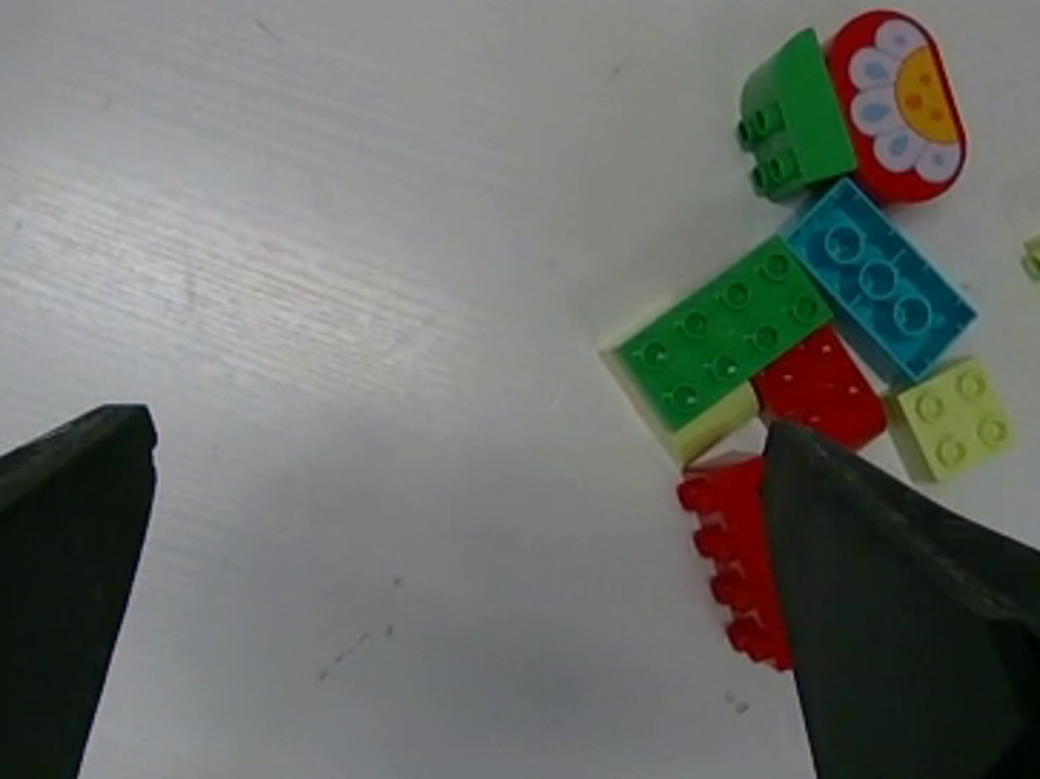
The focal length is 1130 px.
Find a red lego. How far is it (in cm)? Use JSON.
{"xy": [720, 494], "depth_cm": 34.3}
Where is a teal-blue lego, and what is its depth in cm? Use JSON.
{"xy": [906, 313], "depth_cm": 37.1}
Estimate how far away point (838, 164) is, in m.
0.353
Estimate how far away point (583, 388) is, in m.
0.369
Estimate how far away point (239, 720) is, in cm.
34.9
